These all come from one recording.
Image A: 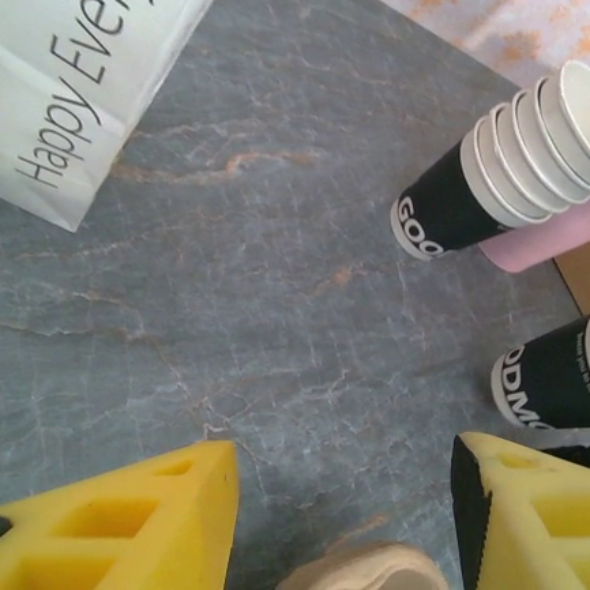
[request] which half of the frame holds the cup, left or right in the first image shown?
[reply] right
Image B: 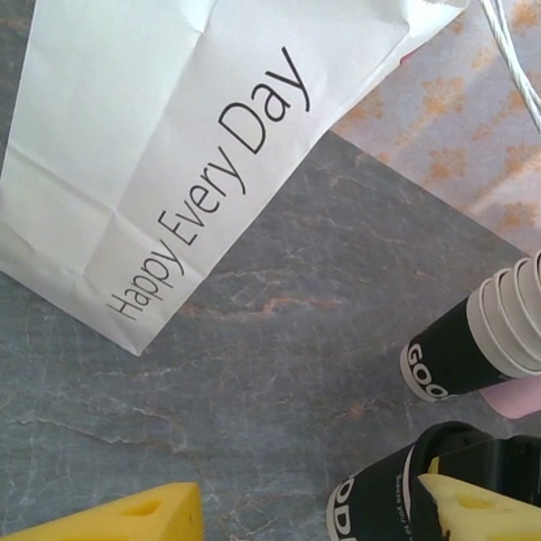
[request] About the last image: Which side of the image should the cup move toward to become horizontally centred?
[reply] left
